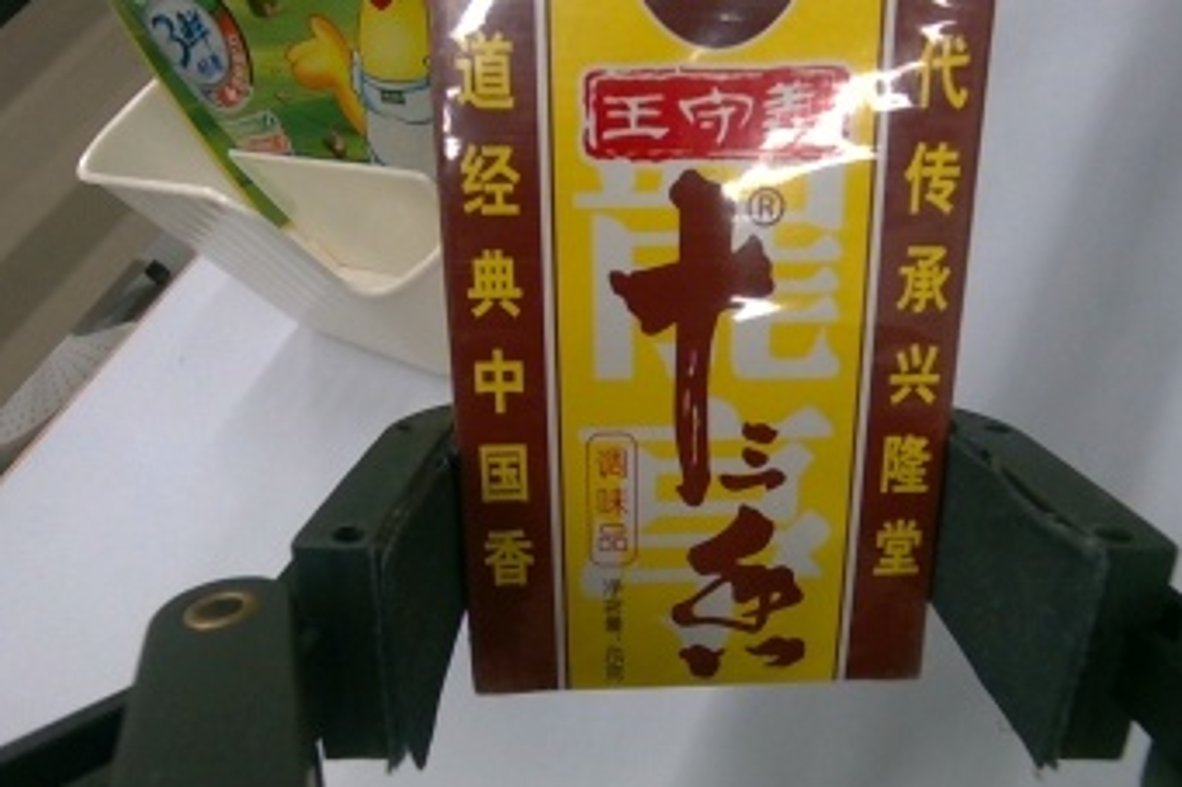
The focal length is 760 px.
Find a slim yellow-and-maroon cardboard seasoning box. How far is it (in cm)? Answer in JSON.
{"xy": [712, 154], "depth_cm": 7.4}
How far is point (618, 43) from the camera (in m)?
0.072
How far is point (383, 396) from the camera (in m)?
0.259
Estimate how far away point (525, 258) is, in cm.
7.6
